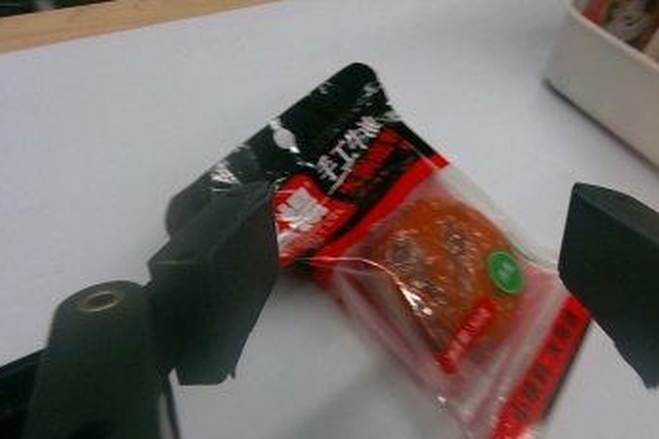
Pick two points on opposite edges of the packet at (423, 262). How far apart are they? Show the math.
True size ≈ 14.6 cm
Opposite edges: (252, 136), (567, 369)
Apparent size = √((567 - 252)² + (369 - 136)²) = 392 px
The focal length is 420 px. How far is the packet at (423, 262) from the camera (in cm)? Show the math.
Depth = focal length × true size / apparent size = 420 × 14.6 / 392 = 15.6 cm
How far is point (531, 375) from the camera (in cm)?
14.7
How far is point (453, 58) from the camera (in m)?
0.28
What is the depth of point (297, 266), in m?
0.17
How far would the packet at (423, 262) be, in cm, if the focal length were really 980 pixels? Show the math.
Depth = focal length × true size / apparent size = 980 × 14.6 / 392 = 36.5 cm
